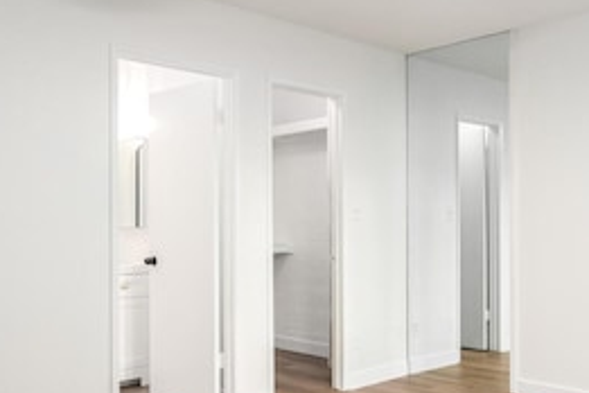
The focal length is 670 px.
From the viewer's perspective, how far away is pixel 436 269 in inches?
212

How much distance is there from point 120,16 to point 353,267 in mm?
2279

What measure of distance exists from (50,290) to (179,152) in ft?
4.56

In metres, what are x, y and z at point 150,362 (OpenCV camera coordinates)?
(-1.00, 1.18, 4.84)

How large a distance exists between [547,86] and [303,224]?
8.62ft

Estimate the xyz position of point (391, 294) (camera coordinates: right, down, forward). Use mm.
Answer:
(764, 762, 5097)

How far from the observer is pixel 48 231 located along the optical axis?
11.3 ft

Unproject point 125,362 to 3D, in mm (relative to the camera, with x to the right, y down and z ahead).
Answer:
(-1218, 1224, 5040)

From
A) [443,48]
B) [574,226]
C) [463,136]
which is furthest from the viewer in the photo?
[463,136]

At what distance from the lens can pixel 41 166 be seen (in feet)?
11.2

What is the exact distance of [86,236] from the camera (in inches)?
140

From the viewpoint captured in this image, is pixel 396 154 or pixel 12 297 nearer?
pixel 12 297

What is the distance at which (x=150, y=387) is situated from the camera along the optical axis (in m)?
4.83

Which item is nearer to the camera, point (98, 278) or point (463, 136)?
point (98, 278)

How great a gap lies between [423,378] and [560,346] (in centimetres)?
120

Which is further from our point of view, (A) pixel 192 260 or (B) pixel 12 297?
(A) pixel 192 260

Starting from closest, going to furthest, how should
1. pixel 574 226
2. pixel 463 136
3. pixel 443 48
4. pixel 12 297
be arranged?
pixel 12 297 < pixel 574 226 < pixel 443 48 < pixel 463 136

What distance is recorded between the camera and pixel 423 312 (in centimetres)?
530

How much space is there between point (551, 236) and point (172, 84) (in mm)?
2854

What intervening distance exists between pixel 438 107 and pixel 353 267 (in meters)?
1.57

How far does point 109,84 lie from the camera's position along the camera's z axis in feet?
12.0

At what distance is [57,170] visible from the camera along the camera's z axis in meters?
3.47

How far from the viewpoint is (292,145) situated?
20.7 feet
